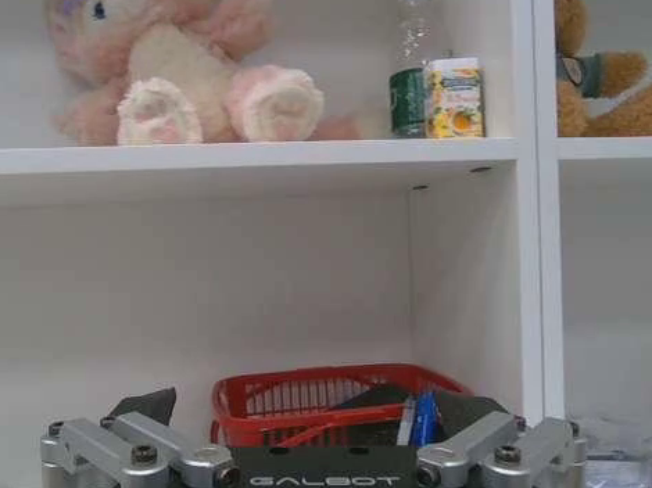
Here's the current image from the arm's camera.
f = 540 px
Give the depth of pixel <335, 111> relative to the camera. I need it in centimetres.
67.1 centimeters.
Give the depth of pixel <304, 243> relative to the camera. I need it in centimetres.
65.7 centimeters.
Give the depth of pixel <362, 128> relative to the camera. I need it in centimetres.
60.8 centimeters.
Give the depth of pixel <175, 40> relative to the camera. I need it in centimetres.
52.6 centimeters.
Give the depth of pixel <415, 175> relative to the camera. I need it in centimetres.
52.2 centimeters.
